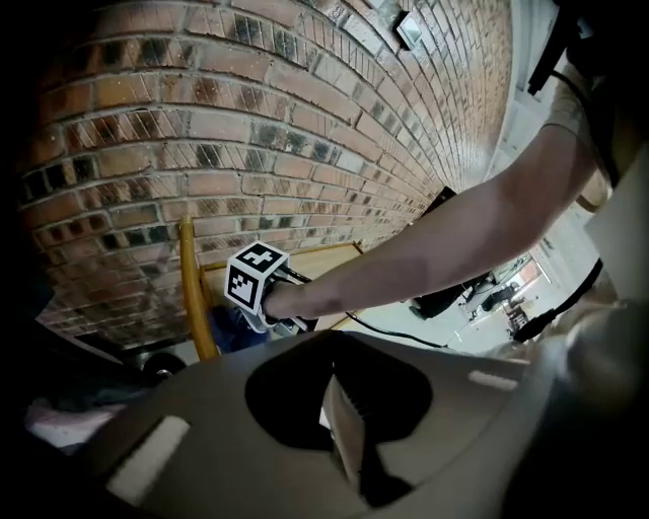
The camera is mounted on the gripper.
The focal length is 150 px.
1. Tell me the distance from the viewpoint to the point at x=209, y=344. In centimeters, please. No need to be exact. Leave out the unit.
16
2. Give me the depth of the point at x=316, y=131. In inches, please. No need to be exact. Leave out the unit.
12
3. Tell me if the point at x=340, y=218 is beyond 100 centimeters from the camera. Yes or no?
no
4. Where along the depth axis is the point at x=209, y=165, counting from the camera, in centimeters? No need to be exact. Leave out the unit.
23
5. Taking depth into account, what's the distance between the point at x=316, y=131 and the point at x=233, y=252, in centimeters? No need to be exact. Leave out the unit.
42
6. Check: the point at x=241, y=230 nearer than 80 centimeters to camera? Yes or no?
yes
